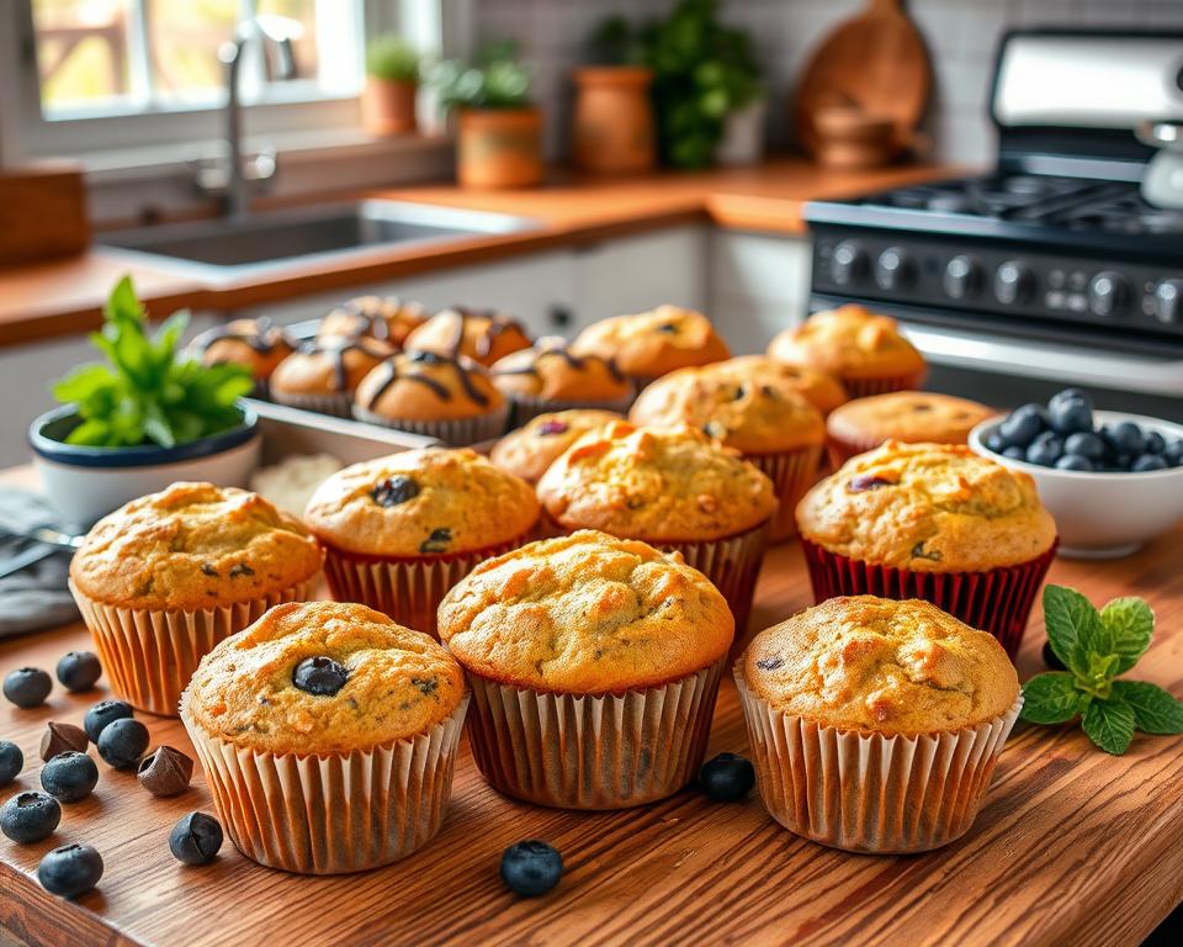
Tell me whether the red paper liner near (939, 588) is closer to the camera than the paper muffin liner near (332, 798). True or false?
Answer: False.
From where this photo was taken, how far away is the muffin near (588, 668)? (Unit: centimeters) Just the number.
Answer: 57.2
How much distance lies between the muffin near (588, 668) and the paper muffin liner near (332, 798), point to point? (Unit: centimeters) Just the number.
Answer: 7.5
Depth estimate for pixel (357, 549), please. (Unit: centimeters) Just the number.
Answer: 65.0
If you stretched a string from pixel (357, 549) straight to the red paper liner near (939, 588), how long would it be? (Unit: centimeters) Just the number.
Answer: 17.1
